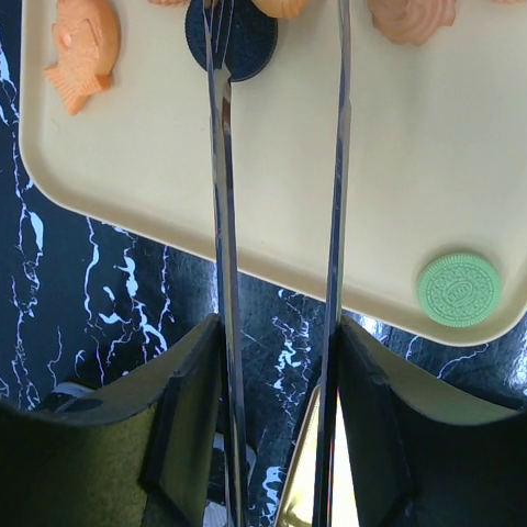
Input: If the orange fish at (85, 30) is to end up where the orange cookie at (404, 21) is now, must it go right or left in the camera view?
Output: right
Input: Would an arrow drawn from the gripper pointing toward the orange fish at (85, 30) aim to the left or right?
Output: left
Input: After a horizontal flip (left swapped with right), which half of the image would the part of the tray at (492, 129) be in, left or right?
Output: left
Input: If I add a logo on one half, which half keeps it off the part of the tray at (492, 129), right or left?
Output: left
